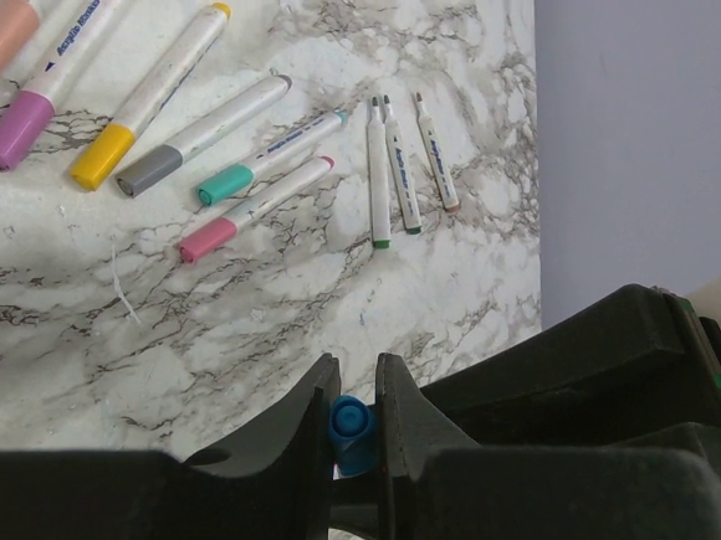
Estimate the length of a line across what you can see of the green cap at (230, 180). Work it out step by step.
True size ≈ 3.2 cm
Opposite edges: (199, 199), (250, 170)
Size in pixels = √((250 - 199)² + (199 - 170)²) = 59 px
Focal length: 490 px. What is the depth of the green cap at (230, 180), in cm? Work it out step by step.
Depth = focal length · true size / size in pixels = 490 · 3.2 / 59 = 26.6 cm
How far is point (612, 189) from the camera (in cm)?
63.8
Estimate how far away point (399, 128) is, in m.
0.381
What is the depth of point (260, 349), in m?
0.296
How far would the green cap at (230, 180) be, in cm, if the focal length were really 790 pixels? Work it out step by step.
Depth = focal length · true size / size in pixels = 790 · 3.2 / 59 = 42.8 cm
